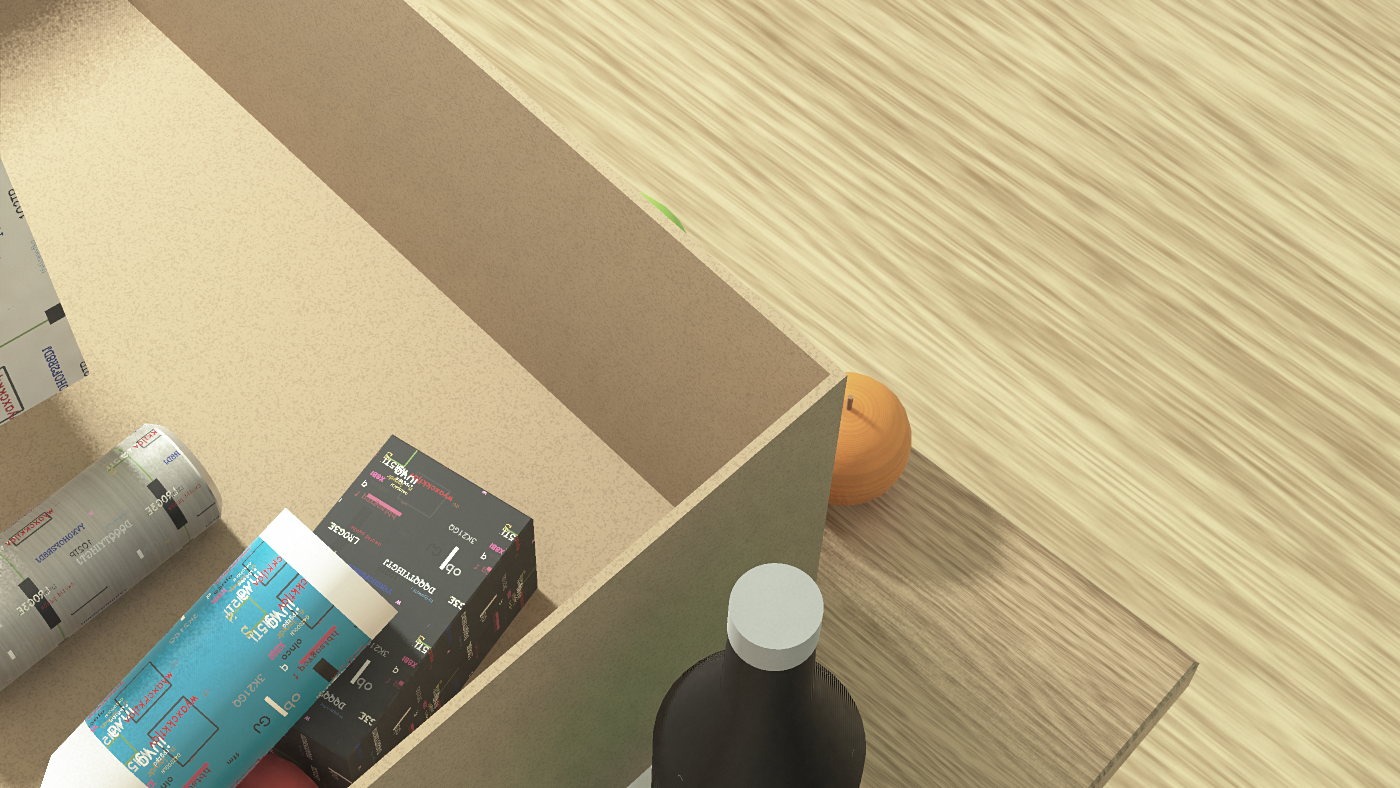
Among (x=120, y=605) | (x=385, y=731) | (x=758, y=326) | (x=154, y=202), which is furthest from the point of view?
(x=154, y=202)

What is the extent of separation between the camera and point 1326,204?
238.1 cm

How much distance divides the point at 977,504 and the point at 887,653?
86 millimetres

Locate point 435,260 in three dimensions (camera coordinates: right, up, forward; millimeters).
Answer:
(-123, 62, 1194)

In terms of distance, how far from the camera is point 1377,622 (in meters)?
2.170

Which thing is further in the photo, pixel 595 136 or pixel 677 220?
pixel 595 136

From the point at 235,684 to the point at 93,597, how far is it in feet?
0.463

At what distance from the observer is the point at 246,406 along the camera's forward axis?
118.2cm

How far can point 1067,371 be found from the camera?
2284 mm

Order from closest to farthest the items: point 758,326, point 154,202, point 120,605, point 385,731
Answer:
1. point 758,326
2. point 385,731
3. point 120,605
4. point 154,202

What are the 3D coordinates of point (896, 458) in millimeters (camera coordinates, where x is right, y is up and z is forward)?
(87, -29, 1135)

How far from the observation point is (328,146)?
120.6 centimetres

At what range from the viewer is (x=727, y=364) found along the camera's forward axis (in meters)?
1.014

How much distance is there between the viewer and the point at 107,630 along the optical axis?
1124 millimetres

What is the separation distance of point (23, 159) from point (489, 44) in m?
1.227

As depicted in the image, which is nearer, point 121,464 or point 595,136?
point 121,464

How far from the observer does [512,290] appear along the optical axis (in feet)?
3.749

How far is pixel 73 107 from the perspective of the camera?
4.142 ft

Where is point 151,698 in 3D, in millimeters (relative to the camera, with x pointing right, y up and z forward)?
(-210, -117, 982)

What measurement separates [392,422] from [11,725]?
216 mm

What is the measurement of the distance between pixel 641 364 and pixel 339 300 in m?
0.197

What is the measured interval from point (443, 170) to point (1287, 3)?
1.569m
